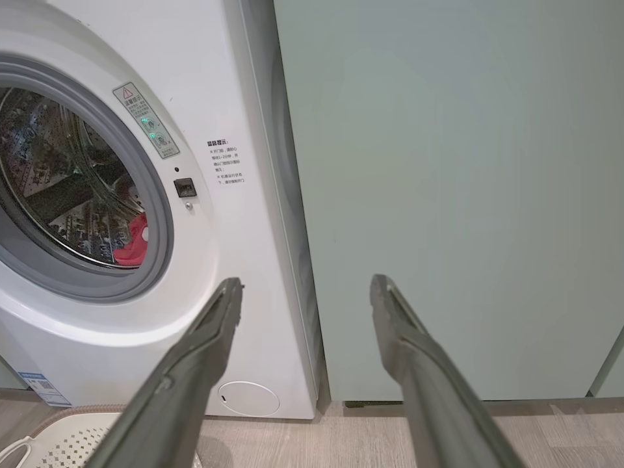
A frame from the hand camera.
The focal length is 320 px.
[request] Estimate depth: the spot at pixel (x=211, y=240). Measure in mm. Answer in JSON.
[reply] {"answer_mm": 402}
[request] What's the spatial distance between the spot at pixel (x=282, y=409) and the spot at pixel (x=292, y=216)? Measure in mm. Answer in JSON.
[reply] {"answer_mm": 385}
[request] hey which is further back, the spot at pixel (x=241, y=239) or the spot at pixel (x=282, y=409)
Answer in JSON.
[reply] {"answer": "spot at pixel (x=282, y=409)"}
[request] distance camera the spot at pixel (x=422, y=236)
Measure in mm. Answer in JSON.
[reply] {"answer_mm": 367}
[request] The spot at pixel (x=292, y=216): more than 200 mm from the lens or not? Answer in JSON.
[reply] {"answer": true}
